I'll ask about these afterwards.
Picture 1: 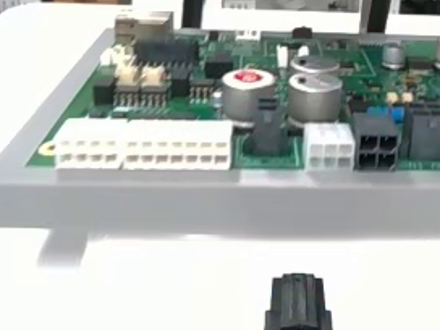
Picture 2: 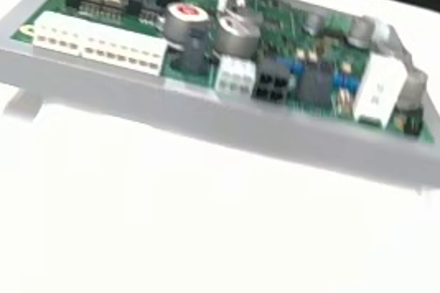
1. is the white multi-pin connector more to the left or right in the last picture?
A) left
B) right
A
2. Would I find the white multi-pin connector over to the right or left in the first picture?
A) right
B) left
A
